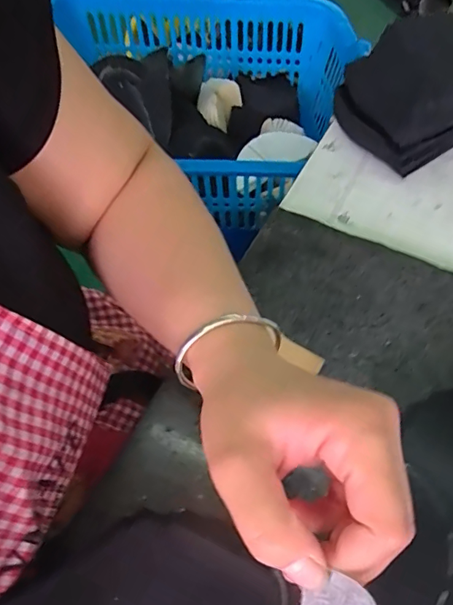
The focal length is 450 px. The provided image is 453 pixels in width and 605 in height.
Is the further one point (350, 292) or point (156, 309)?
point (350, 292)

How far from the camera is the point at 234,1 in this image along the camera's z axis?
2.865 feet

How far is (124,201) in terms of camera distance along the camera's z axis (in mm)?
307

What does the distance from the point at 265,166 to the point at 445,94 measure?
26.4 centimetres

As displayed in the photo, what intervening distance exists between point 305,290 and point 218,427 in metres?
0.229

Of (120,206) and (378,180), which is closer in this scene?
(120,206)

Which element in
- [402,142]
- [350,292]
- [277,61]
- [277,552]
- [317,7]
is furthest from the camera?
[277,61]

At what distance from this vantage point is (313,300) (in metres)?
0.390

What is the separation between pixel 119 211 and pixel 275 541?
22.3 centimetres

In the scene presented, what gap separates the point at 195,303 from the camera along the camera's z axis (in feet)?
0.932

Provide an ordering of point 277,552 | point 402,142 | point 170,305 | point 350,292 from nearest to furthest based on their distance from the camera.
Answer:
point 277,552 → point 170,305 → point 350,292 → point 402,142

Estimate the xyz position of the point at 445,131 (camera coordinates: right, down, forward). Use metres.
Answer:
(0.213, -0.162, 0.443)

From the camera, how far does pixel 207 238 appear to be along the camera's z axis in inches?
12.17

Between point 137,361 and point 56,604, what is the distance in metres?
0.218

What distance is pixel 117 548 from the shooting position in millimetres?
258

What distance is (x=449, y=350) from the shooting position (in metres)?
0.357

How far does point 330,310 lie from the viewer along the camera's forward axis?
38.3 cm

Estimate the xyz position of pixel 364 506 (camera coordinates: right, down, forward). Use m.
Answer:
(0.051, 0.075, 0.152)

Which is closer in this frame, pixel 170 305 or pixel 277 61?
pixel 170 305

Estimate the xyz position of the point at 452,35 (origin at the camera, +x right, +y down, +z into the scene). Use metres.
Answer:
(0.233, -0.269, 0.486)

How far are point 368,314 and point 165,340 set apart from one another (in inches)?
7.09

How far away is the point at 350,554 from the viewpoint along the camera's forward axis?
153 mm

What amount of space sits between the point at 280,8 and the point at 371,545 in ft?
3.021
